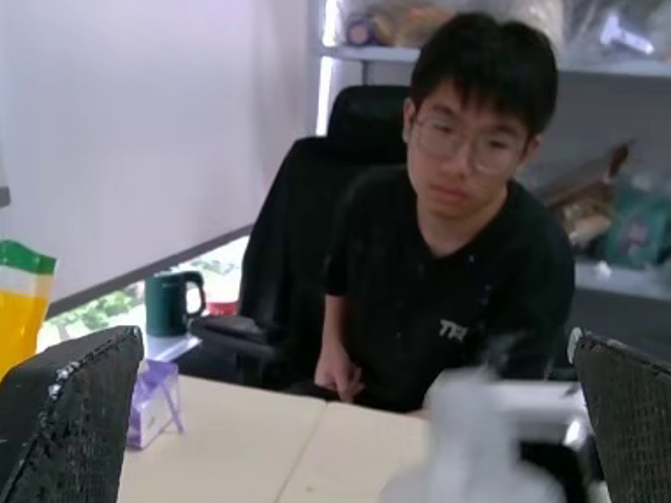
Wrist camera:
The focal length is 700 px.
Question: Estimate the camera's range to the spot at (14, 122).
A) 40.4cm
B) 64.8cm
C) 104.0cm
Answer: C)

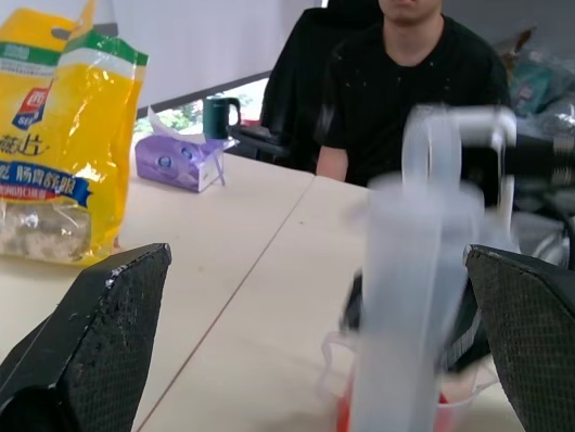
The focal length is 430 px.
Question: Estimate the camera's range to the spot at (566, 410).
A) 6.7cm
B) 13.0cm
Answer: A)

